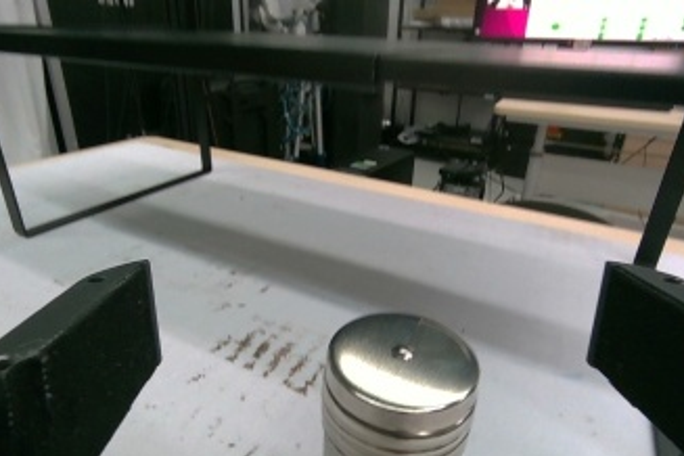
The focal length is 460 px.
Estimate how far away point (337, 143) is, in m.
2.527
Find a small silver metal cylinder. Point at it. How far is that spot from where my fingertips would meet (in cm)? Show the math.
Where the fingertips would meet: at (366, 276), depth ~ 11.2 cm
Small silver metal cylinder: at (400, 413), depth ~ 10.4 cm
Forward = object depth - fingertip depth = 10.4 - 11.2 = -0.8 cm
Right of the fingertips ~ 0.7 cm
Down from the fingertips ~ 3.1 cm
Distance = sqrt(forward**2 + right**2 + down**2) = sqrt((-0.8)**2 + 0.7**2 + 3.1**2) = 3.3 cm
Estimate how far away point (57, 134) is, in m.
1.773
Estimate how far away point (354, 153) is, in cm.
251.7
